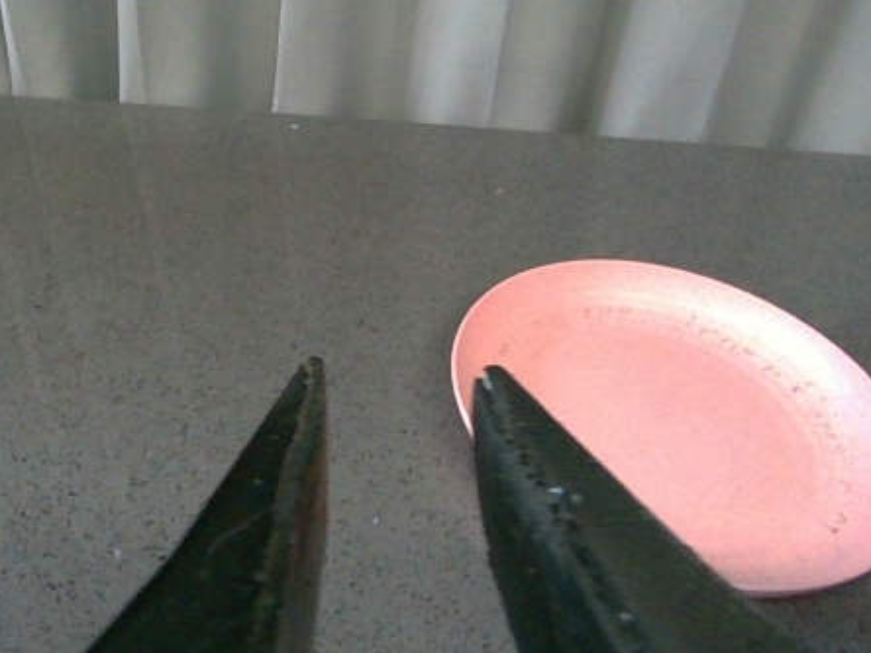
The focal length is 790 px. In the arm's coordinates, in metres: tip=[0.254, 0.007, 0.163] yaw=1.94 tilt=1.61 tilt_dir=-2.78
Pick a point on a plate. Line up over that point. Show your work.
Plate: pixel (797, 528)
Spot straight below the gripper: below the picture
Gap right in the picture ≈ 0.221 m
Gap up in the picture ≈ 0.173 m
Picture right, in the arm's axes = (cos(yaw), sin(yaw)) = (cos(1.94), sin(1.94)) = (-0.361, 0.933)
Picture up, in the arm's axes = (-sin(yaw), cos(yaw)) = (-0.933, -0.361)
Move = gap right · picture right + gap up · picture up = 0.221 · (-0.361, 0.933) + 0.173 · (-0.933, -0.361) = (-0.241, 0.144) m
Goal = tip + move = (0.254, 0.007) + (-0.241, 0.144) = (0.013, 0.151) m
Distance to move = √((-0.241)² + 0.144²) = 0.281 m
Lined up before moving (within 0.02 m)? 0.281 ≥ 0.02, so no
